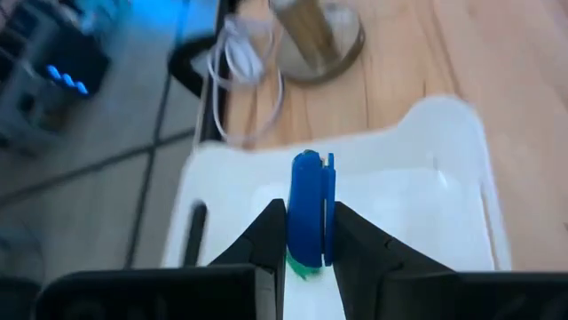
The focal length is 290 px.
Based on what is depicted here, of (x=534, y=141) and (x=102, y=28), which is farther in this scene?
(x=102, y=28)

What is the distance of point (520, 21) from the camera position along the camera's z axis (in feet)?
0.727

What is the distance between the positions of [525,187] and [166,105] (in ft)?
7.240

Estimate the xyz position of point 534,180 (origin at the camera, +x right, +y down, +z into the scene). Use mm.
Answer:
(156, 11, 179)

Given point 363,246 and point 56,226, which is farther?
point 56,226

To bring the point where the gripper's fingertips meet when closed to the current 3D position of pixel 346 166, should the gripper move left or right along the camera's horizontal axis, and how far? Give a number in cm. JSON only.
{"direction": "right", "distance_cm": 3.7}

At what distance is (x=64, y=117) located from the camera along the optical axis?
3028 millimetres

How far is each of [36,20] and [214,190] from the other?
12.222 ft

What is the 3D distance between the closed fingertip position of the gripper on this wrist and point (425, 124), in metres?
0.090

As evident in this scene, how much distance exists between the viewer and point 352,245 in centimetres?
7.6

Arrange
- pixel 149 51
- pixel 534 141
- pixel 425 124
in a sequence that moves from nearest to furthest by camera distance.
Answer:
pixel 425 124 < pixel 534 141 < pixel 149 51

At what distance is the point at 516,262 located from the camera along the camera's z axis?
6.58 inches

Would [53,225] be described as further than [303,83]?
Yes

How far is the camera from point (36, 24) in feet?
9.029

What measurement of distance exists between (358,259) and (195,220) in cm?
17.9

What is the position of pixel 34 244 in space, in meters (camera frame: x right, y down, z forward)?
(-1.978, 0.642, 2.235)

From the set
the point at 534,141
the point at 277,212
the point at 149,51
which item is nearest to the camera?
the point at 277,212

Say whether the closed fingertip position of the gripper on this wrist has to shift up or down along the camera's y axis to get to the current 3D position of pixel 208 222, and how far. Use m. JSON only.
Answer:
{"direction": "down", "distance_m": 0.029}

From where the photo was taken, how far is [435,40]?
25.2cm

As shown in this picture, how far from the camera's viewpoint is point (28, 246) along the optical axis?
226.6 centimetres

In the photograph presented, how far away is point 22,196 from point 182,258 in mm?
3519

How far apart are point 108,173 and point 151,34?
4.793 feet

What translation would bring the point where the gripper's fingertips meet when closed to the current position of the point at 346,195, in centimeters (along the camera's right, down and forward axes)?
(3.9, 0.7, 12.3)

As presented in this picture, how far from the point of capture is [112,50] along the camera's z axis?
3101 mm

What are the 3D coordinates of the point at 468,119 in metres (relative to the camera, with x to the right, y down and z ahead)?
(0.086, -0.021, 0.135)

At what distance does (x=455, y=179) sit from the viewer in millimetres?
195

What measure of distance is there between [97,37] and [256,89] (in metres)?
3.786
